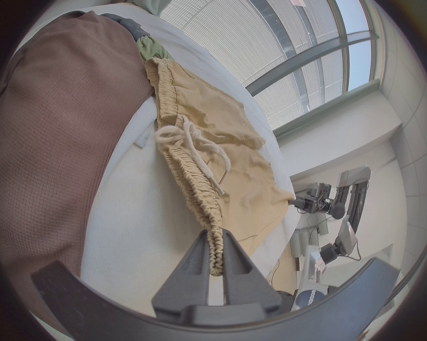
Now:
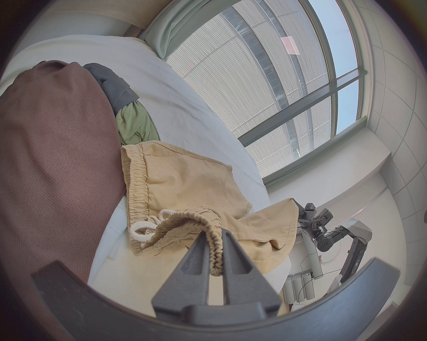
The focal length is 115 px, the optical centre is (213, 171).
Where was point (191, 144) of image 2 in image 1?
[202, 77]
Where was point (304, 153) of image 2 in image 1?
[314, 107]
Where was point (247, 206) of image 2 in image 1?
[261, 139]
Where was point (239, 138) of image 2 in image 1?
[246, 88]
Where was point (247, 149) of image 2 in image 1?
[255, 98]
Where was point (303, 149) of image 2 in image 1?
[313, 103]
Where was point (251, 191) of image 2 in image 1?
[262, 134]
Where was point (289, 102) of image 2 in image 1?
[297, 52]
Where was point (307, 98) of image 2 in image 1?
[316, 47]
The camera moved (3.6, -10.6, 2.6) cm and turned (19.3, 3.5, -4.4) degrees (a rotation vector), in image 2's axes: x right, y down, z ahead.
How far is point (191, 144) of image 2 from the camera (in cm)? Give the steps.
Same point in image 1: (202, 77)
Lens distortion: too large to triangulate
Estimated depth ~ 38.1 cm
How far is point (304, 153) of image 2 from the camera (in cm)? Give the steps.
Same point in image 1: (314, 107)
Lens distortion: too large to triangulate
Estimated depth ~ 171.2 cm
